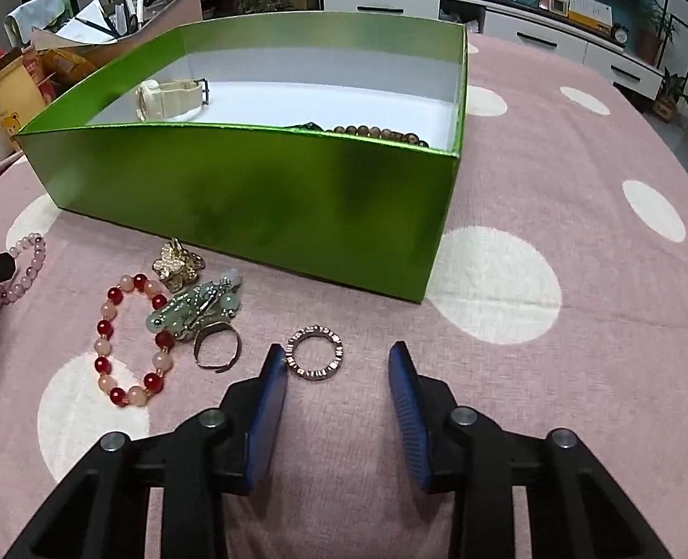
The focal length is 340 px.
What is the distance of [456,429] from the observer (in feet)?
0.245

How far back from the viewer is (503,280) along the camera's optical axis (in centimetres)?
15.0

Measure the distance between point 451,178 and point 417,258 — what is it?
0.038m

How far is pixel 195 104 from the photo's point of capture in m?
0.243

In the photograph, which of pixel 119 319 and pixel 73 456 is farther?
pixel 119 319

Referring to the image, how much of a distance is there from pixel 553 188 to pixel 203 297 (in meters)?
0.215

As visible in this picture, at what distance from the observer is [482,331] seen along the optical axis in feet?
0.445

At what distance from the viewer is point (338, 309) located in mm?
144

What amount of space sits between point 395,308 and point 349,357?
29 mm

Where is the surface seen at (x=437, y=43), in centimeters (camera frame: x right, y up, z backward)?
(7.3, 18.0, -21.2)

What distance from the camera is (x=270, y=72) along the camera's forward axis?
27.4 cm

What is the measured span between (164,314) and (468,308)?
0.128 meters

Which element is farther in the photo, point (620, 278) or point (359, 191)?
point (620, 278)

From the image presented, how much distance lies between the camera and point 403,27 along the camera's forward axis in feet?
0.686

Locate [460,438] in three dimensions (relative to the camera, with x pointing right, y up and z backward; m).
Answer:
(0.028, -0.038, -0.073)

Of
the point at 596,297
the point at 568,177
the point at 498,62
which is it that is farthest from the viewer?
the point at 498,62

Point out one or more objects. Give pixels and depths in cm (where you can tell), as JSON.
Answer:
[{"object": "brown bead strand", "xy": [378, 133]}, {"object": "cream watch", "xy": [171, 98], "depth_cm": 22.4}, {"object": "green box", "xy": [255, 193], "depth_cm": 11.8}, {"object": "studded silver ring", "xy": [314, 352]}, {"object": "plain band ring", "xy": [216, 347]}]

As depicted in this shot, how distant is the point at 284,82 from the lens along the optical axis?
279mm
